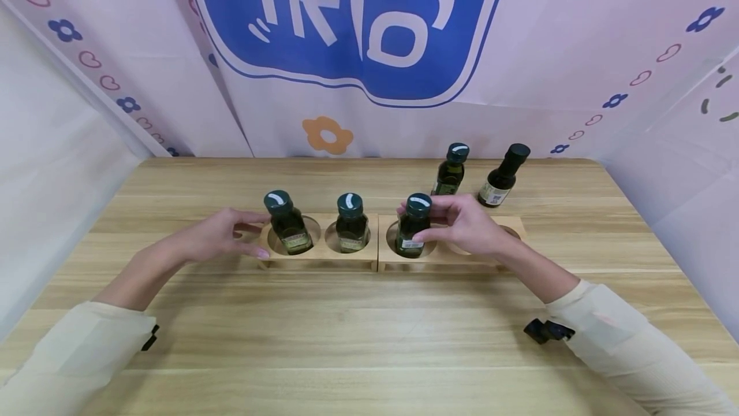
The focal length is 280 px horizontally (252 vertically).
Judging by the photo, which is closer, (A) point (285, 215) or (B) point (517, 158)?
(A) point (285, 215)

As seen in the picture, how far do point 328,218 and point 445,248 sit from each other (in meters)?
0.187

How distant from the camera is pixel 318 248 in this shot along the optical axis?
1.339ft

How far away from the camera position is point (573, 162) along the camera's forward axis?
0.624m

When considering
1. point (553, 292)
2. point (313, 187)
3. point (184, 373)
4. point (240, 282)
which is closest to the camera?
point (553, 292)

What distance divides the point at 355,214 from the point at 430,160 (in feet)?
1.081

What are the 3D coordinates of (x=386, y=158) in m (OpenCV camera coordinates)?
(0.019, -0.124, 0.618)

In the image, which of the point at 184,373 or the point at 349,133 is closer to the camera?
the point at 184,373

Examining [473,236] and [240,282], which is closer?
[473,236]

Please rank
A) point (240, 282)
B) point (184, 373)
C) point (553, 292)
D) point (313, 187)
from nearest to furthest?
1. point (553, 292)
2. point (184, 373)
3. point (240, 282)
4. point (313, 187)

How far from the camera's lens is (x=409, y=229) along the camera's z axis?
37.8 centimetres

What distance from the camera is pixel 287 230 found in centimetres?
37.8

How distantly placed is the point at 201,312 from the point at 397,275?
0.955 ft

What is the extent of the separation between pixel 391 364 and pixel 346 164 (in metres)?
0.419

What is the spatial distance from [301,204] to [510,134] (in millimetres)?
424

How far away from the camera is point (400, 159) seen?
2.017ft

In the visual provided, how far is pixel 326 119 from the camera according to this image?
0.523 metres

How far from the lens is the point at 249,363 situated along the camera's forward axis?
36.0 centimetres

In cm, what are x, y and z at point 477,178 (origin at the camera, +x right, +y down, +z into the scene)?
(20.8, -7.0, 58.2)

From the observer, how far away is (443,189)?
480 mm

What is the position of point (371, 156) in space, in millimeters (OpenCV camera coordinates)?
(-15, -128, 616)

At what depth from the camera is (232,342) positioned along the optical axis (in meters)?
0.376

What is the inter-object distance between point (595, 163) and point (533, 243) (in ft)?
1.022
